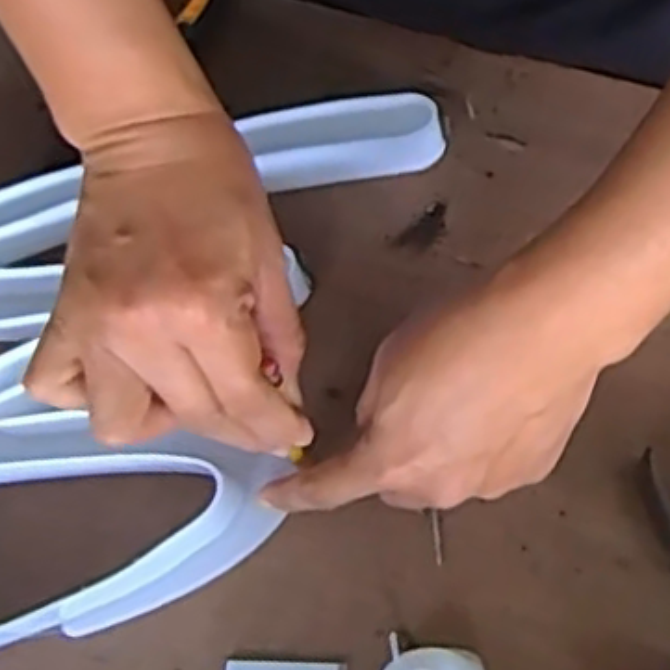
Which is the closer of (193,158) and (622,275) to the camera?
(622,275)

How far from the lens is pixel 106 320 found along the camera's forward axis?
1.339ft

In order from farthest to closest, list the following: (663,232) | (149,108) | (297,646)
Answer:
1. (297,646)
2. (149,108)
3. (663,232)

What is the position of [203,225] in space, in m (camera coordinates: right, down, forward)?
(-0.048, -0.042, 0.407)

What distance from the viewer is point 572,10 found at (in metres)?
0.51

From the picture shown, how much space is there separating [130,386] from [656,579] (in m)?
0.24

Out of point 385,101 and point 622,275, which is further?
point 385,101

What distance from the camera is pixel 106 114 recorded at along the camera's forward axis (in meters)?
0.41

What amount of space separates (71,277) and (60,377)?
0.129 feet

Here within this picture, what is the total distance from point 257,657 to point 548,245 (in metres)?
0.24

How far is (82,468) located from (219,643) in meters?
0.10

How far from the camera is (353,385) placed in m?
0.52

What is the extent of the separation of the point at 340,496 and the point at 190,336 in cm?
10.2

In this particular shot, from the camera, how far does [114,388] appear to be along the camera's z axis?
1.381 feet

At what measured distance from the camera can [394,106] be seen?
0.51m

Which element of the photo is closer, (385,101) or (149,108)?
(149,108)

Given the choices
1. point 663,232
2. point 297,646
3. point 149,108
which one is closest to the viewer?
point 663,232

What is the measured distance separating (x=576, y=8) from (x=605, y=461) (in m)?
0.23

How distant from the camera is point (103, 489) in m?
0.52

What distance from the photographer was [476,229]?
0.53m

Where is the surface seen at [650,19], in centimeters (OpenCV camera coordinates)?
(15.7, -15.8, 50.2)

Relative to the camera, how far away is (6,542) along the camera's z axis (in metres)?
0.53

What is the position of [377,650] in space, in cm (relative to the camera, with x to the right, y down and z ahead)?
(2.1, 14.2, 48.5)
